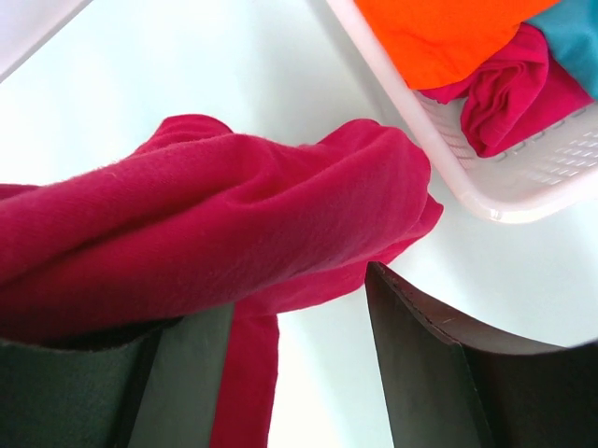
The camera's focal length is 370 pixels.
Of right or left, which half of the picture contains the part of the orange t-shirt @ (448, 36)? right
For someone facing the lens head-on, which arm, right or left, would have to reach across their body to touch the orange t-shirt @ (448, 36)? right
